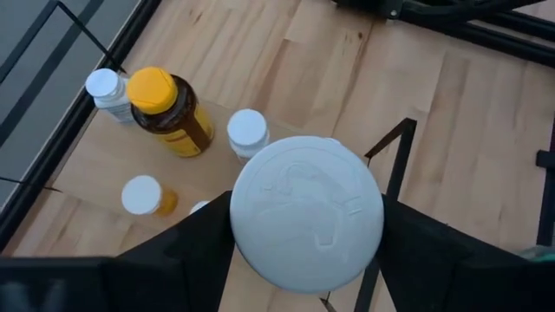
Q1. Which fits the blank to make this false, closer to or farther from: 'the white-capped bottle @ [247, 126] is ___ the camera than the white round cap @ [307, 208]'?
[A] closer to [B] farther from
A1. [A] closer to

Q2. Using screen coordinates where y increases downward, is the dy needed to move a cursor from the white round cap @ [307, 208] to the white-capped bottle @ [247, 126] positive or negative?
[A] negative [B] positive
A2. [A] negative

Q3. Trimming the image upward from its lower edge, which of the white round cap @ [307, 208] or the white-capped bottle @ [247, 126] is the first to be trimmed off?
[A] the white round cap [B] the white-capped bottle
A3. [A] the white round cap

